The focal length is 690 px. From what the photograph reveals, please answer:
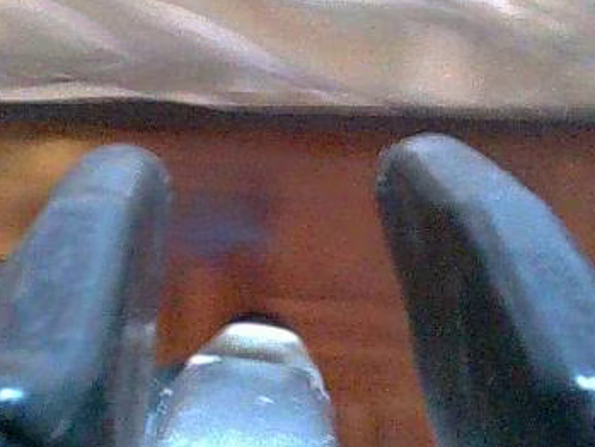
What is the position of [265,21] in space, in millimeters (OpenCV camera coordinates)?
(-16, -94, 316)

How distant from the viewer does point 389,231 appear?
0.324ft

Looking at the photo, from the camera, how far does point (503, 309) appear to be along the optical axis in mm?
63

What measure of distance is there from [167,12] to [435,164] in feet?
0.814

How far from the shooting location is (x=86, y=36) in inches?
12.53

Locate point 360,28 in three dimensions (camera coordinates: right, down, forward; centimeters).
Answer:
(3.0, -9.5, 33.3)

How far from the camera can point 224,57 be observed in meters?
0.340

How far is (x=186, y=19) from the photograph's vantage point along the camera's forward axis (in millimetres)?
309

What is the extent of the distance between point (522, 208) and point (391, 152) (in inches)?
1.16

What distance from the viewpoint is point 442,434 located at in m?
0.078

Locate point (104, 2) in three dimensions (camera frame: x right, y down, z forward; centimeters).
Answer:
(-8.5, -9.6, 29.3)

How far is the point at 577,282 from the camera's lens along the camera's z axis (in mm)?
64

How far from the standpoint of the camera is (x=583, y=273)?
0.065 metres

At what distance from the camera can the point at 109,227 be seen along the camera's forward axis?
2.68 inches
